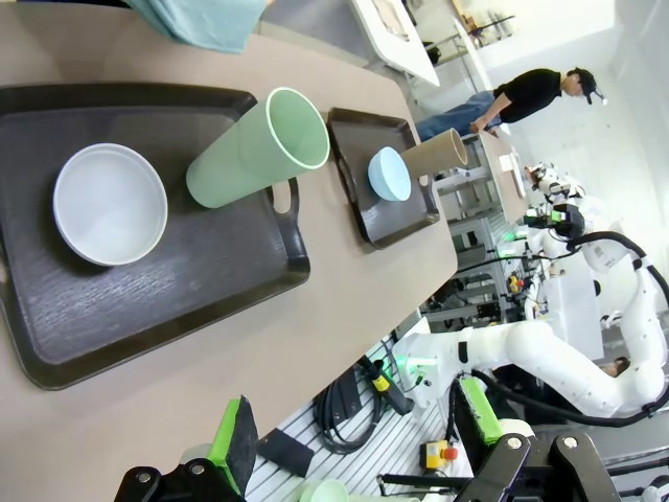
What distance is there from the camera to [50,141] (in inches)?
11.79

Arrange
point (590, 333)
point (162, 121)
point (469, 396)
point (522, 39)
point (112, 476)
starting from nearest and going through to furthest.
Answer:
point (469, 396) → point (112, 476) → point (162, 121) → point (590, 333) → point (522, 39)

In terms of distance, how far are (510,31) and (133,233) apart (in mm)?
4231

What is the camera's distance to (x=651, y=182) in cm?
291.9

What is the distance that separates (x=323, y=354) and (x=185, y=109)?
0.451 m

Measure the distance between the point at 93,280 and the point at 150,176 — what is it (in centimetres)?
13.0

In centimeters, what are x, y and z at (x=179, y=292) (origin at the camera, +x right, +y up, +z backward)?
(-17.3, -3.9, -41.5)

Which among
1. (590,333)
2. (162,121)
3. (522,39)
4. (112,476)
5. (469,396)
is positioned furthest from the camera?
(522,39)

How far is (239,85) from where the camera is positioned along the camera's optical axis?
0.579m

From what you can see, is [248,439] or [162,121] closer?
[248,439]

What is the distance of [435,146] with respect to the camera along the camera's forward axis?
852 mm

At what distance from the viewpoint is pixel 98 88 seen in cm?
34.4

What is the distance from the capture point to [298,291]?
2.043ft

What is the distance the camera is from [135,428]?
33.2 centimetres

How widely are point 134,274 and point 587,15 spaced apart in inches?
177.80

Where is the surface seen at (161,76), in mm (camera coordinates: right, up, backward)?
(-225, 244, -436)

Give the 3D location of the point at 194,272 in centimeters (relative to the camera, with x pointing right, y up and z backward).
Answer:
(-16.3, -1.7, -44.2)

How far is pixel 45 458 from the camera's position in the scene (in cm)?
23.9

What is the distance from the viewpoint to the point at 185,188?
0.451 m

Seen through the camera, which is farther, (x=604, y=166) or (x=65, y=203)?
(x=604, y=166)

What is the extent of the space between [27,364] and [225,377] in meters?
0.253

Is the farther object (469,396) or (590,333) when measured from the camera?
(590,333)

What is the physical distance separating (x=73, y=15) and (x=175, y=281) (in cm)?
36.3
